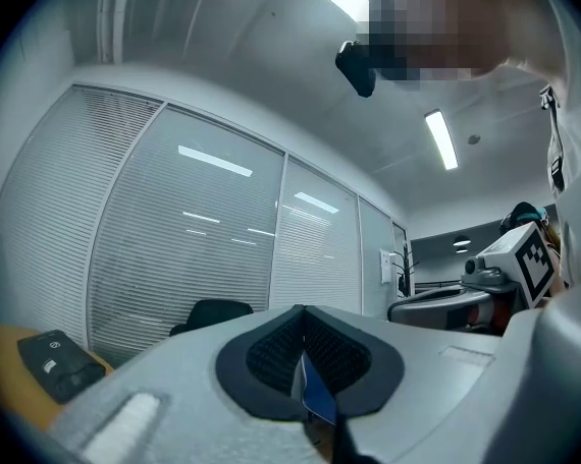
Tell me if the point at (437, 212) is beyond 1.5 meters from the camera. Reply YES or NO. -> YES
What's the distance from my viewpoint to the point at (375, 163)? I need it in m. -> Somewhere near 2.083 meters.
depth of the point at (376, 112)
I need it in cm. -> Depth: 145.1 centimeters.
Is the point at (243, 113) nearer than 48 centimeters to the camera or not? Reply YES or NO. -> NO
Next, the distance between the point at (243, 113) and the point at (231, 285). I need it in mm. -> Approximately 1391 millimeters.
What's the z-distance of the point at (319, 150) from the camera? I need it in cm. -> 160.4 centimeters or so.
